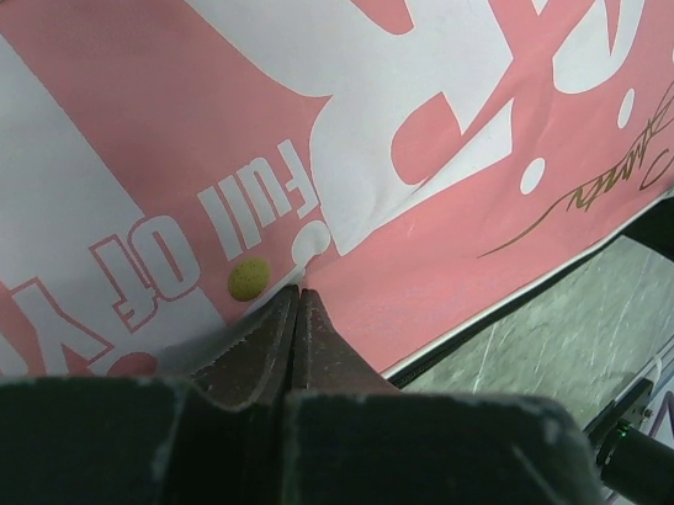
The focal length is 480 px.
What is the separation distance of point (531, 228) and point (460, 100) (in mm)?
98

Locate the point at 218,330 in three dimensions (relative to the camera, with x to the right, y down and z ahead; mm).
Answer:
(-34, 23, 139)

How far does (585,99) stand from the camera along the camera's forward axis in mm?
229

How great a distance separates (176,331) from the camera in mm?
130

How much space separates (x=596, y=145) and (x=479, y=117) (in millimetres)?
107

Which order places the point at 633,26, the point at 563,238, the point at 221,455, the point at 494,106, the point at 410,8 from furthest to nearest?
the point at 563,238, the point at 633,26, the point at 494,106, the point at 410,8, the point at 221,455

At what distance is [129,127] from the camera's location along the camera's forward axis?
106mm

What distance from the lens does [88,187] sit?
10.5cm

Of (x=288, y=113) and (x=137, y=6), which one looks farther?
(x=288, y=113)

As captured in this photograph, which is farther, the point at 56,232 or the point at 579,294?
the point at 579,294

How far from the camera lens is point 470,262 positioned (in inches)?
8.63

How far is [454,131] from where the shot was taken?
17.6 centimetres

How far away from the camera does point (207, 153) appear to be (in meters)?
0.120

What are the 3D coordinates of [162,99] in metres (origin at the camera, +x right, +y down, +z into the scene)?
(-0.040, -0.035, 0.109)

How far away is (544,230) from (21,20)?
0.776 ft

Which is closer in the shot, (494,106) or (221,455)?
(221,455)

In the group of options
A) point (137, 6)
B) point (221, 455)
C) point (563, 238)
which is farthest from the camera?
point (563, 238)

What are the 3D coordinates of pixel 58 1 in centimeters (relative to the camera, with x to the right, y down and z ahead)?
(-5.5, -4.9, 9.1)

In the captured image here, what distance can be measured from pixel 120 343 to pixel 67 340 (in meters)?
0.012

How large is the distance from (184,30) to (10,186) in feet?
0.165

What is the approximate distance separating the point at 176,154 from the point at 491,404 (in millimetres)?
101

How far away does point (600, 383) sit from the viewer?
0.439m

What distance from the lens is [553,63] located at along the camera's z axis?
202mm
